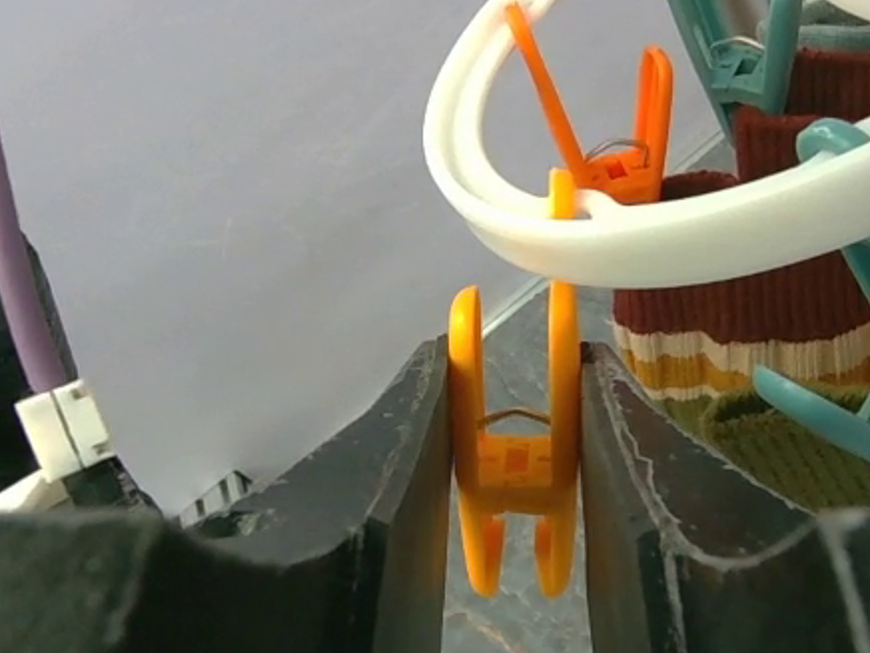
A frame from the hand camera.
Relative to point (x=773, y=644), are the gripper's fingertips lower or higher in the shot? higher
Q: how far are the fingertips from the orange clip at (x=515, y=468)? around 24 mm
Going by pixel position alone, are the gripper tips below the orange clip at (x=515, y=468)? no
